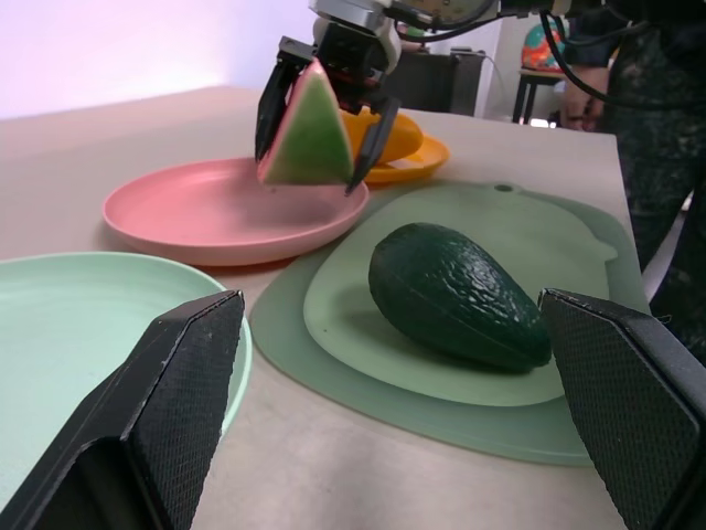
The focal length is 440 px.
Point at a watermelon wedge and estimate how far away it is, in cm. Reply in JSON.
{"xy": [310, 154], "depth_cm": 29.1}
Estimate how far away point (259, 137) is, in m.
0.304
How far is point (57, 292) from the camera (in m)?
0.234
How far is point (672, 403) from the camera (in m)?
0.060
